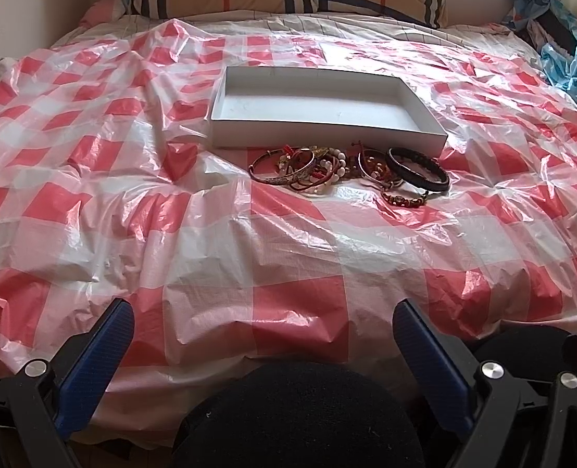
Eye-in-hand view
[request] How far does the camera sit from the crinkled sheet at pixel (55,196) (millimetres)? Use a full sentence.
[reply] The z-distance from the camera to the crinkled sheet at pixel (55,196) is 240 mm.
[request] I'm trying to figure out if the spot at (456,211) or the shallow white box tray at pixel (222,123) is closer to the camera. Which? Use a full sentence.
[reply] From the camera's viewpoint, the closer of the spot at (456,211) and the shallow white box tray at pixel (222,123) is the spot at (456,211).
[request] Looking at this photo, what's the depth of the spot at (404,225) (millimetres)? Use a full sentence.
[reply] The z-distance from the camera to the spot at (404,225) is 249 mm.
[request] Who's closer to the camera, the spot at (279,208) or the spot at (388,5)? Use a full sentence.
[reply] Weighing the spot at (279,208) against the spot at (388,5) for camera distance, the nearer is the spot at (279,208).
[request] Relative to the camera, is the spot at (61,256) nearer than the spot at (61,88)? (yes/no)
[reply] yes
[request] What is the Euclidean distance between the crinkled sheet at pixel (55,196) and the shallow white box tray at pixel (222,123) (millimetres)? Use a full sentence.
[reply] In the real scene, the crinkled sheet at pixel (55,196) and the shallow white box tray at pixel (222,123) are separated by 191 mm, point to point.
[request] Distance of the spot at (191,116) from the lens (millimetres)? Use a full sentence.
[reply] The distance between the lens and the spot at (191,116) is 381 mm.
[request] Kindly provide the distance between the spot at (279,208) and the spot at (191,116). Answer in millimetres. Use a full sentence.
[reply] As the crow flies, the spot at (279,208) to the spot at (191,116) is 225 mm.
